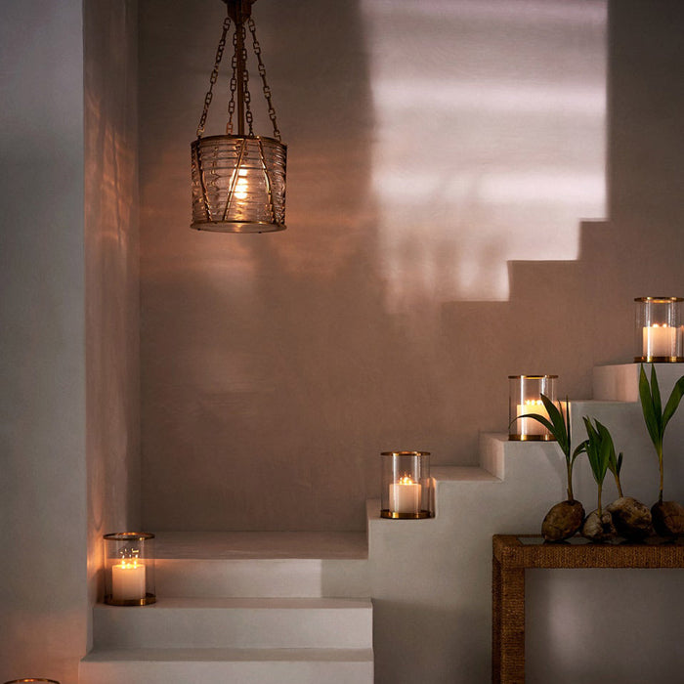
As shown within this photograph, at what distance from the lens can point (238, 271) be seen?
127 inches

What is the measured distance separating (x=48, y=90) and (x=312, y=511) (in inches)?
66.8

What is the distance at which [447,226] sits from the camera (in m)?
3.22

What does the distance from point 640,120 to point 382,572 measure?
6.22ft

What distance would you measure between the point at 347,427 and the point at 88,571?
113 cm

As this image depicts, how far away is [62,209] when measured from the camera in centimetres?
239

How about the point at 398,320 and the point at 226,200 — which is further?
the point at 398,320

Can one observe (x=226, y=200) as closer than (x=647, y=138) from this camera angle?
Yes

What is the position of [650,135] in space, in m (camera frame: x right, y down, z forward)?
(1.14, -0.76, 3.23)

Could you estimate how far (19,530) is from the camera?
2.38 meters

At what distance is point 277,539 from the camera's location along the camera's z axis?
3029mm

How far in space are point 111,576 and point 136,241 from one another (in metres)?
1.20

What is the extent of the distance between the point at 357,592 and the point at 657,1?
2393 millimetres

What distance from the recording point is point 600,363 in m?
3.22

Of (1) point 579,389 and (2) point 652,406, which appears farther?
(1) point 579,389

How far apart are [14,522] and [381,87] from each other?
1.96 meters

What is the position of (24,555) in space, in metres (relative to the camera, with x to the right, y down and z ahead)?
(-0.86, 0.58, 2.38)

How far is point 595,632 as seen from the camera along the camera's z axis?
2.76 metres

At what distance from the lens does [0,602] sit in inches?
94.2

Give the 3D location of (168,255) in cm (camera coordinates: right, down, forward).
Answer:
(-64, -32, 322)

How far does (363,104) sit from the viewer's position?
3.23 meters
